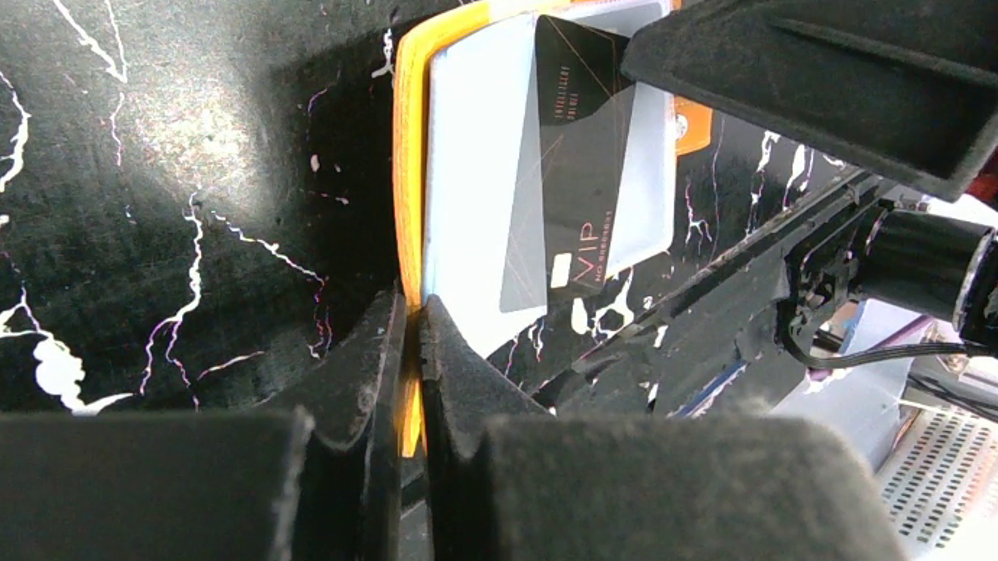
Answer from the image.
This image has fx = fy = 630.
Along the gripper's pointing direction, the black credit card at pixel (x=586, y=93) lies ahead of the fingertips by 63 mm.
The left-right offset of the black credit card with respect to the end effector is 50 mm right.
